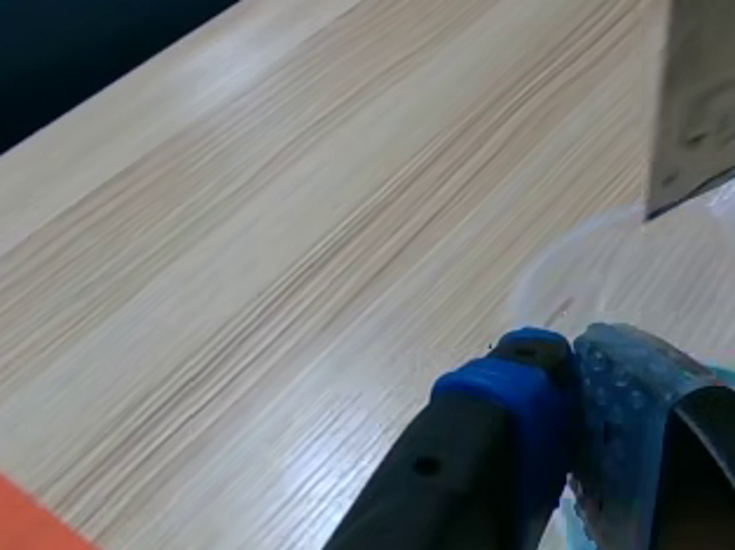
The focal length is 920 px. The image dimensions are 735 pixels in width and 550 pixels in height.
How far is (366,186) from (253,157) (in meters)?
0.065

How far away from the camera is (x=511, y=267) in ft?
1.175

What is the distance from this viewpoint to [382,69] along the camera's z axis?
0.488m

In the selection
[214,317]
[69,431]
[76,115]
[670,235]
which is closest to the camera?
[670,235]

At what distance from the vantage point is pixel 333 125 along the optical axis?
459 millimetres

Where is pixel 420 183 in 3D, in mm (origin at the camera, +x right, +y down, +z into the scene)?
(24, -40, 410)

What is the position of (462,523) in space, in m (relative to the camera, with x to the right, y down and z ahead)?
(0.009, 0.023, 0.084)

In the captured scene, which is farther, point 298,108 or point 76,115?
point 76,115

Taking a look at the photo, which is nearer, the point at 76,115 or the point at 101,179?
the point at 101,179

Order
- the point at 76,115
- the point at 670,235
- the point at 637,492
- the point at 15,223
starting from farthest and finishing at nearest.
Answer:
the point at 76,115 → the point at 15,223 → the point at 670,235 → the point at 637,492

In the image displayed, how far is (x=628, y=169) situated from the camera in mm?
388

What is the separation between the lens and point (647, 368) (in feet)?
0.343

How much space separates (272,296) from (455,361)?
0.283 ft

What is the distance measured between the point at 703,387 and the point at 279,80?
425mm

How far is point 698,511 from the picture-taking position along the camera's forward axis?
0.296 feet

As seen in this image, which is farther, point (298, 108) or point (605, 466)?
point (298, 108)

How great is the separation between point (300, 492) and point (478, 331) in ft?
0.287

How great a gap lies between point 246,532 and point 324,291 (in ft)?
0.358

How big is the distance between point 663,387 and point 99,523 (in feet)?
0.834

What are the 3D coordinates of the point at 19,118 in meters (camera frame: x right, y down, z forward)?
(-0.205, -0.093, 0.590)

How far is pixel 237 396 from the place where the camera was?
34.0cm

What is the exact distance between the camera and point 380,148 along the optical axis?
436mm

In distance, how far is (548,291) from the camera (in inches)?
9.28
